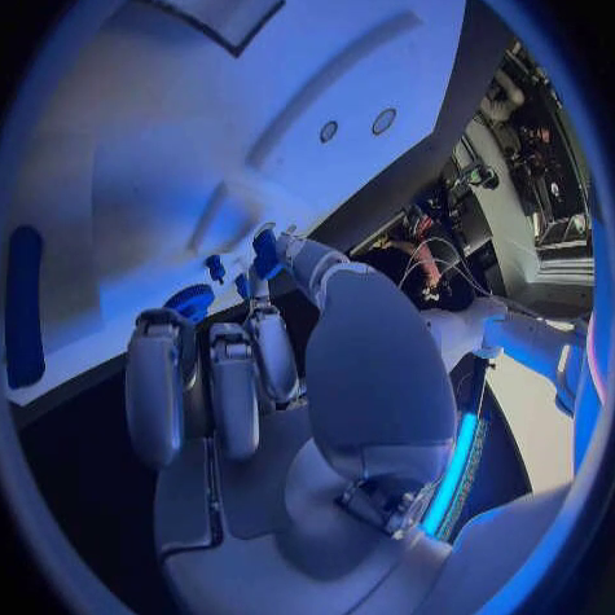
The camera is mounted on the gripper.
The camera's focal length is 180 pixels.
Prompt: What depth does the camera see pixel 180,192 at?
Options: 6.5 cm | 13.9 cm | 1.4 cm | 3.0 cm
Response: 6.5 cm

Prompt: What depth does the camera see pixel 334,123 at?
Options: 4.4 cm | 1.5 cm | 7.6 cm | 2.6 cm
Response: 7.6 cm

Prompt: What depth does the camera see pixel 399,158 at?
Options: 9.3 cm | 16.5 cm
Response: 16.5 cm

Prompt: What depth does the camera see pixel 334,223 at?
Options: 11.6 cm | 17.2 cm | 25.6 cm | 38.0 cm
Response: 25.6 cm

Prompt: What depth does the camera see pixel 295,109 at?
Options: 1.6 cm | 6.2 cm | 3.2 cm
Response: 6.2 cm

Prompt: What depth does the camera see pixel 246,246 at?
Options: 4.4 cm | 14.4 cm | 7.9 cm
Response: 14.4 cm

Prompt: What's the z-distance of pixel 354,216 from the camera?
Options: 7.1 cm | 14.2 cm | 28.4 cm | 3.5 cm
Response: 28.4 cm

